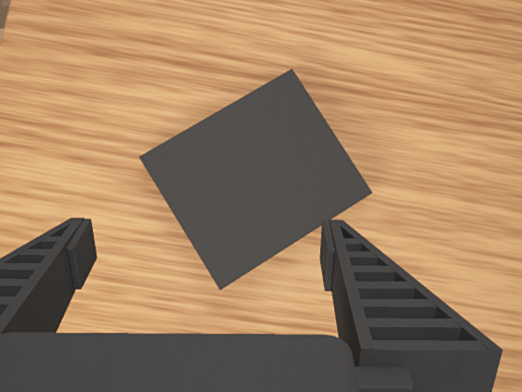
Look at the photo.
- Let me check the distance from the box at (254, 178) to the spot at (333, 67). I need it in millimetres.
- About 120 millimetres.
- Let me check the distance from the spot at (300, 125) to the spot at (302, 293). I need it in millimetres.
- About 130 millimetres.
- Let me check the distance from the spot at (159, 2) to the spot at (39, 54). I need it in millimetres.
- About 104 millimetres.
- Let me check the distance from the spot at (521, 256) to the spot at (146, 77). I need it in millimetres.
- About 337 millimetres.
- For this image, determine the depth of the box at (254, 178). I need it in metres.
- About 0.405 metres.
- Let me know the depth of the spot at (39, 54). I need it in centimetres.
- Around 42.8 centimetres.
